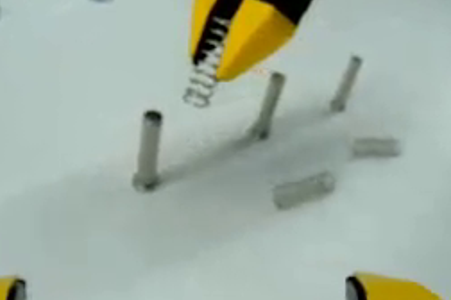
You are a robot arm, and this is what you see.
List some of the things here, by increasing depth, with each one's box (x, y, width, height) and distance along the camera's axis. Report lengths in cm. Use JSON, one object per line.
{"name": "metal peg", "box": [132, 111, 31, 80], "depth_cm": 24.3}
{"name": "small white object", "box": [272, 171, 64, 40], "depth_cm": 25.1}
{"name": "small white object", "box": [351, 138, 50, 21], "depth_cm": 30.6}
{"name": "metal peg", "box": [251, 71, 35, 68], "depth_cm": 30.9}
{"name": "metal peg", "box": [331, 55, 31, 57], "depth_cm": 36.4}

